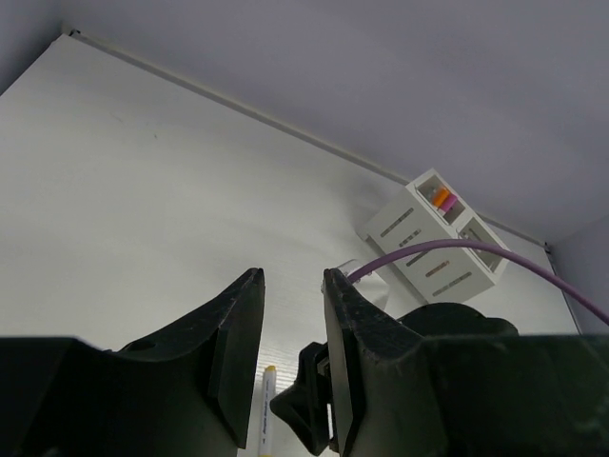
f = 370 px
- How far is the surface at x=154, y=316 from where the picture was taken?
- It's roughly 0.405 m from the lens.
- Looking at this photo, what's the depth of the surface at x=190, y=222?
- Somewhere near 0.490 m.
- Give the depth of the surface at x=592, y=99 relative to the camera.
- It's roughly 0.654 m from the lens.
- Now find how far the surface at x=489, y=125 is from the surface at x=190, y=222.
- Best guess: 0.582 m.
- At what distance from the camera does the surface at x=348, y=123 appear?
- It's 0.724 m away.
- What is the distance between the camera and the surface at x=251, y=275?
- Its depth is about 0.133 m.
